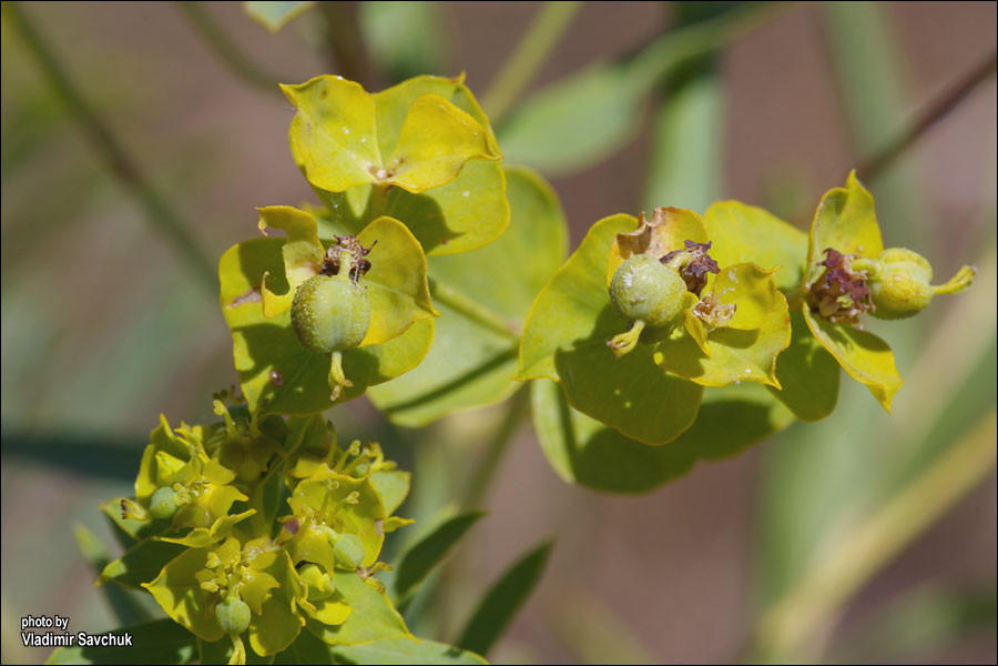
> Estimate the physical length of the flower cluster seen at (723,311) from the picture. Measure in cm. Tell me briefly.
Looks like 2.2 cm.
